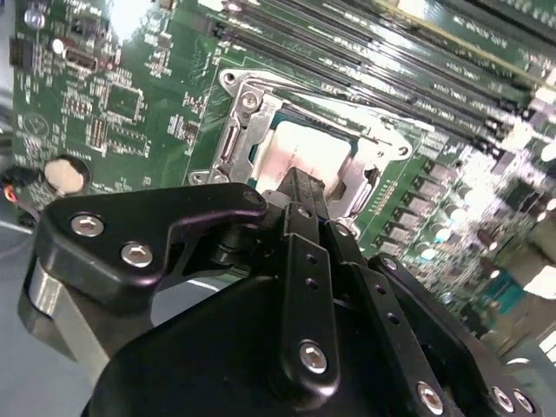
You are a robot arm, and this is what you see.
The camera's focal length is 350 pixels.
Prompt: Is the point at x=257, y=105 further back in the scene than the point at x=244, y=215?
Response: yep

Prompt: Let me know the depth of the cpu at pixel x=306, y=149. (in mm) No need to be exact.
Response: 171

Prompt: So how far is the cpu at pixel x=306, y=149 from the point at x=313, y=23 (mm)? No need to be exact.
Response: 56

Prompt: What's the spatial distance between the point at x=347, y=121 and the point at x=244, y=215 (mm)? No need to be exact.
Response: 87

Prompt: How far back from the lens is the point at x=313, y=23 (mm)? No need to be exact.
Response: 149

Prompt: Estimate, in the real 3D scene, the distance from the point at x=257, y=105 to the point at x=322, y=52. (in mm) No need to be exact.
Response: 38

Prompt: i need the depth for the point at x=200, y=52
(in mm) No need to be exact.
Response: 157

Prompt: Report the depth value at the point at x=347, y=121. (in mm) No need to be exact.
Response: 171

